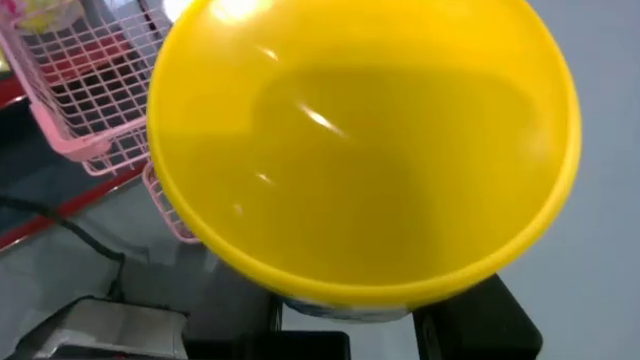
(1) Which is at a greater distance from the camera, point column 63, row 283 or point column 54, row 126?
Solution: Point column 63, row 283 is farther.
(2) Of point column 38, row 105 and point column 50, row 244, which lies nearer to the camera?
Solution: Going with point column 38, row 105.
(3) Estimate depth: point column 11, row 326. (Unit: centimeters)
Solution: 91.1 centimetres from the camera.
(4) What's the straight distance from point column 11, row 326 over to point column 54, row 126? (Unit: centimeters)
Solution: It's about 87.9 centimetres.
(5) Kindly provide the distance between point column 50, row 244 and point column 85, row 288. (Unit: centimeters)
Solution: Around 16.4 centimetres.
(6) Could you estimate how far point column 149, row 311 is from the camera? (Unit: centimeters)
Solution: The depth is 78.6 centimetres.
